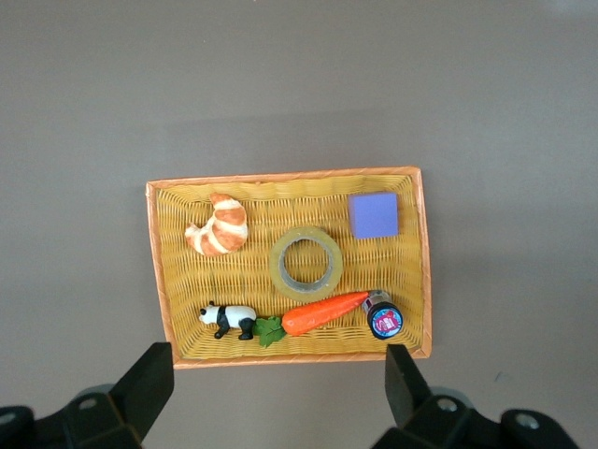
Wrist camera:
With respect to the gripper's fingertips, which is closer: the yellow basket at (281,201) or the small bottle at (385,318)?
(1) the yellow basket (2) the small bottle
(2)
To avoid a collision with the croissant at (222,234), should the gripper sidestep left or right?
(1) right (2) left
(1)
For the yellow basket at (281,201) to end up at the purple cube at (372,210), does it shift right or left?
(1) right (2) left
(1)
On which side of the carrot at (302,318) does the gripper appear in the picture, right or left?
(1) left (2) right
(1)
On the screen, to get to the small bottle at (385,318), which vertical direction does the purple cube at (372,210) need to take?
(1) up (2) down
(2)
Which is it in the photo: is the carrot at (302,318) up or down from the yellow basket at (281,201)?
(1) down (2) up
(1)
